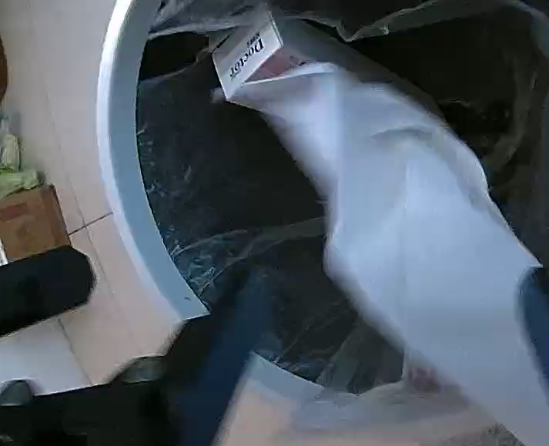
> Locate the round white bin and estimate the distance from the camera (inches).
(x=118, y=107), 8.9 in
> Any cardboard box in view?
yes
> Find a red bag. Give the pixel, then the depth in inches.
red bag not visible
